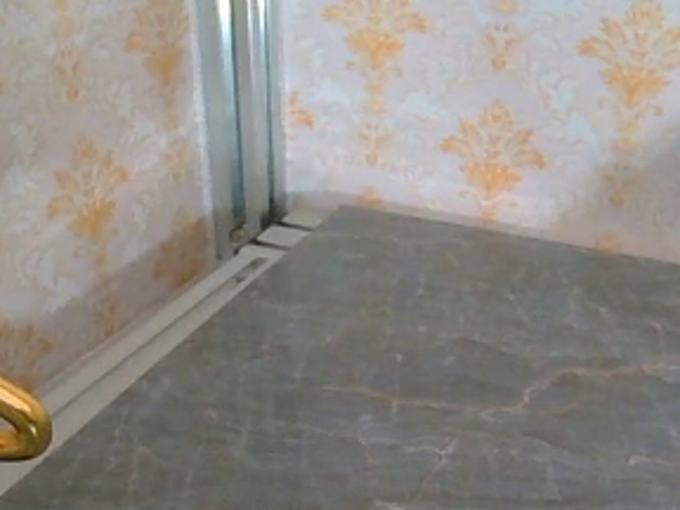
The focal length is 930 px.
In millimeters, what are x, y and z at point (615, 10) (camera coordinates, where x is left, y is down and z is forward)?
(-136, -120, 462)

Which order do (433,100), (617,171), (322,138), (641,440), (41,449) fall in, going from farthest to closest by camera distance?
(322,138) → (433,100) → (617,171) → (641,440) → (41,449)

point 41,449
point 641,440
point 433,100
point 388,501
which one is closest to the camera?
point 41,449

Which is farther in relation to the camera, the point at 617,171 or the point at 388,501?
the point at 617,171

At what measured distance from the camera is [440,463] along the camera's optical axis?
320 millimetres

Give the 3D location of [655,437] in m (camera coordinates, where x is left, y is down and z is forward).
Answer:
(-0.117, 0.068, 0.331)

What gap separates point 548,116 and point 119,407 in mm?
272

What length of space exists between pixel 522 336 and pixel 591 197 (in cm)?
13.0

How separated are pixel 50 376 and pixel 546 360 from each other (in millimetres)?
240

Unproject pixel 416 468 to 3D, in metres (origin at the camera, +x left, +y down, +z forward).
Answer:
(-0.027, 0.074, 0.317)

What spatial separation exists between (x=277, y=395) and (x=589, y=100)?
23.8cm

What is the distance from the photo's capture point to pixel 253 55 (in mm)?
542

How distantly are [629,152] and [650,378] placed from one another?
15.6 cm

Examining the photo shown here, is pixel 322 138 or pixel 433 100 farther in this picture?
pixel 322 138

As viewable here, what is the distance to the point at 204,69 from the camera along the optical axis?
0.536m

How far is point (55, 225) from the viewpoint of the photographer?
1.489 ft

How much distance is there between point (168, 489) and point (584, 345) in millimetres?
187

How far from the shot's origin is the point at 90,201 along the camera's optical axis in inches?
18.64

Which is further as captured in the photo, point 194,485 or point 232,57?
point 232,57

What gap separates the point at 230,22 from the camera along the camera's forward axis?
52.9 cm

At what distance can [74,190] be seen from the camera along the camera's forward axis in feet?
1.517

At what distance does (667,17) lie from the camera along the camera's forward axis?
0.452 metres

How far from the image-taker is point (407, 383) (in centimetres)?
36.8
